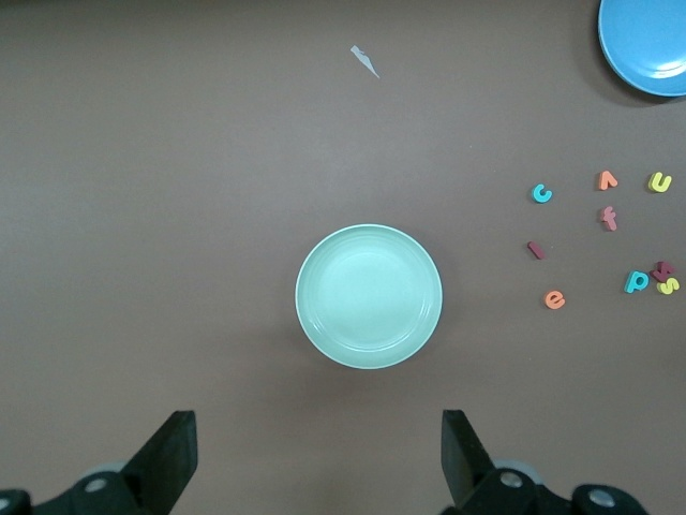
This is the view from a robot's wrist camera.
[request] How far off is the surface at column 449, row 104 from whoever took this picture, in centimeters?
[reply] Close to 56.1 cm.
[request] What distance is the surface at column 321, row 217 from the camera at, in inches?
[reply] About 22.7 in from the camera.
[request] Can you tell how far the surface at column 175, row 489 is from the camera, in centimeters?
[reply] About 13.1 cm from the camera.
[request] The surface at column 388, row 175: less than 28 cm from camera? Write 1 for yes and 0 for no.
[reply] 0
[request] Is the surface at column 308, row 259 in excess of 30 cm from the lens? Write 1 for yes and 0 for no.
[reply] 1
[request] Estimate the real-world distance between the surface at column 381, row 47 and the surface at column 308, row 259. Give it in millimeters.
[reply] Roughly 301 mm.
